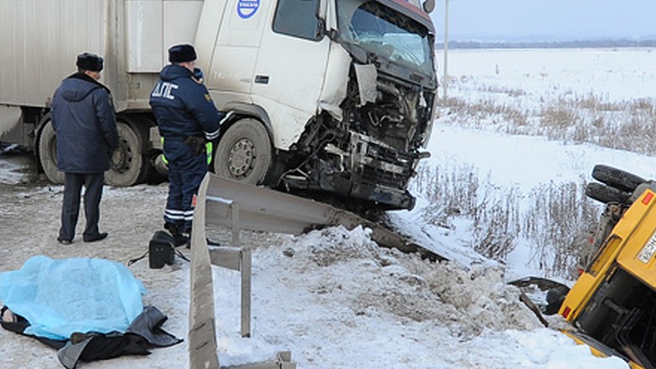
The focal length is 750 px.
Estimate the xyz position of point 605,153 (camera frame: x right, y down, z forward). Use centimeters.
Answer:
(600, -67, 1605)

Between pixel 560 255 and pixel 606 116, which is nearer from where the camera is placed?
pixel 560 255

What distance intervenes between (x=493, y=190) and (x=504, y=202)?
888 mm

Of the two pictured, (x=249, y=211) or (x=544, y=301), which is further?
(x=544, y=301)

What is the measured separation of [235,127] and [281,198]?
1.89 metres

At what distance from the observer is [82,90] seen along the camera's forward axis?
6.48m

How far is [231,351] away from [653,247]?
347 centimetres

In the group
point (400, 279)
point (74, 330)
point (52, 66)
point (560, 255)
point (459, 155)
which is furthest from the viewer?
point (459, 155)

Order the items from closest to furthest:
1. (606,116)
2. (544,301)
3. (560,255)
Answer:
1. (544,301)
2. (560,255)
3. (606,116)

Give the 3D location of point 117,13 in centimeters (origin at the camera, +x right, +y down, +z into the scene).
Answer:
(-250, -204, 890)

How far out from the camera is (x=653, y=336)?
22.8 feet

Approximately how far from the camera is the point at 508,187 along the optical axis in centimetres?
1256

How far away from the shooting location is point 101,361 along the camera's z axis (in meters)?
3.92

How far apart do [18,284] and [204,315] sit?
218 centimetres

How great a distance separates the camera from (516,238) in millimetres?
9686

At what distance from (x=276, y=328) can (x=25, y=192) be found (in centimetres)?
709

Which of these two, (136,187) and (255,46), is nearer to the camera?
(255,46)

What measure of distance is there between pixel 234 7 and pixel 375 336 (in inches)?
195

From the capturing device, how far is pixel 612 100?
98.3ft

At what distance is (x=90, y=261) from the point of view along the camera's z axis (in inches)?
184

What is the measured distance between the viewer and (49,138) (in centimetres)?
1044

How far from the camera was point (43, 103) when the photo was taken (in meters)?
10.7

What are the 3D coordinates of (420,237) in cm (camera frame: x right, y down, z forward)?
(113, 64, 908)
